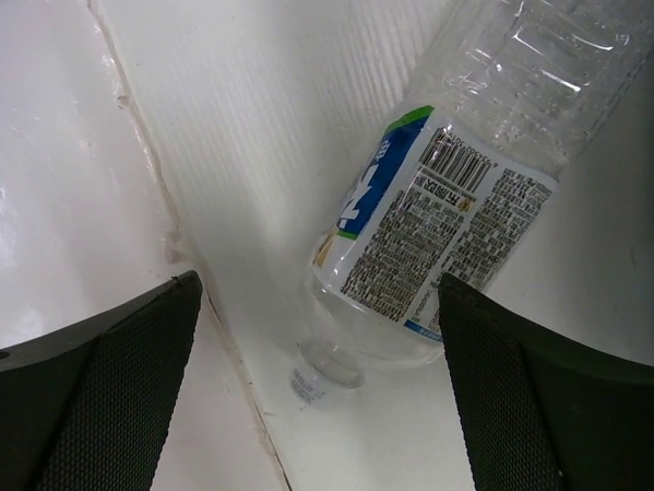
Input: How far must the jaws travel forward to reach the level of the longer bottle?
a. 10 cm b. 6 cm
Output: a.
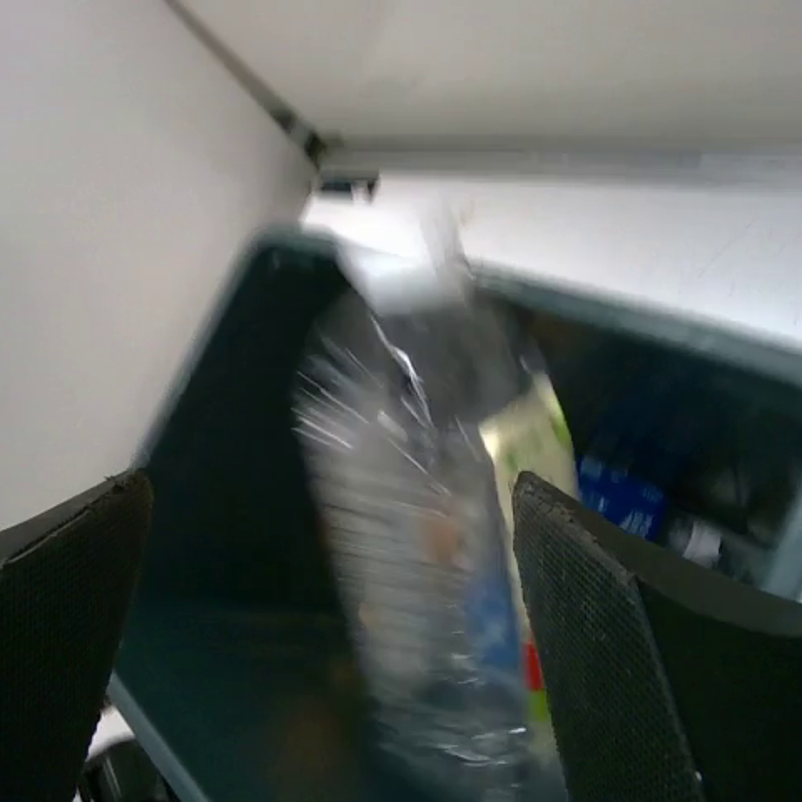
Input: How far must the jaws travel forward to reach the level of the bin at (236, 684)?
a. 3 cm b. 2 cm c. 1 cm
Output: a.
